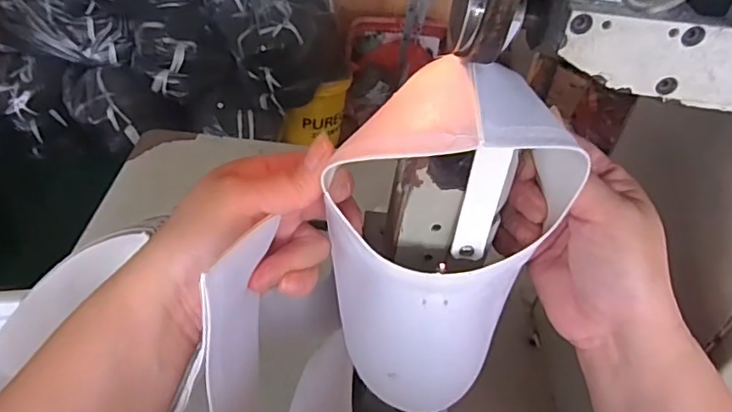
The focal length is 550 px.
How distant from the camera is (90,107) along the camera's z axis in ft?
5.167

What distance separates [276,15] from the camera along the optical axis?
5.105 ft

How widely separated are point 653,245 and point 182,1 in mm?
1576

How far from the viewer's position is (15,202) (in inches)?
61.68

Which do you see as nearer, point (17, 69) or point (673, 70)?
point (673, 70)

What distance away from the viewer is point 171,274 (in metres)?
0.244

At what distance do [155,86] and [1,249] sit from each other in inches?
25.22

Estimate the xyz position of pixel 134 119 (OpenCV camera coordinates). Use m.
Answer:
(-0.689, -0.258, 1.587)

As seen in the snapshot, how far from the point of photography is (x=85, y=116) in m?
1.570

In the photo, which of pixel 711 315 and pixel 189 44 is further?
pixel 189 44

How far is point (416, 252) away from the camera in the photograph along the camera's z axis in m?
0.291

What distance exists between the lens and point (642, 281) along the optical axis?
0.848 ft

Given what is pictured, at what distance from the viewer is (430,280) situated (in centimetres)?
26.7

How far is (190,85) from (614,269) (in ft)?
5.107

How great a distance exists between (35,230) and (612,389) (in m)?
1.760

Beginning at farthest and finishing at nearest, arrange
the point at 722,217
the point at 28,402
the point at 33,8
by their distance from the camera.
the point at 33,8
the point at 722,217
the point at 28,402

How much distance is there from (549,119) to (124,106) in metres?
1.584

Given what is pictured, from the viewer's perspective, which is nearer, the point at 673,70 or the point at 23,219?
the point at 673,70

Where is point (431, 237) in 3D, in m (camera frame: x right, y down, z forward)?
(0.034, 0.016, 0.284)

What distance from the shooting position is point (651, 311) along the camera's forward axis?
26.1 centimetres

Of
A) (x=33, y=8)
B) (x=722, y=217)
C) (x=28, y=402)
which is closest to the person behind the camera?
(x=28, y=402)

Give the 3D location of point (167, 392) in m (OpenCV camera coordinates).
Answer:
(-0.094, 0.088, 0.256)

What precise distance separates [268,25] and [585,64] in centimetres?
143.1
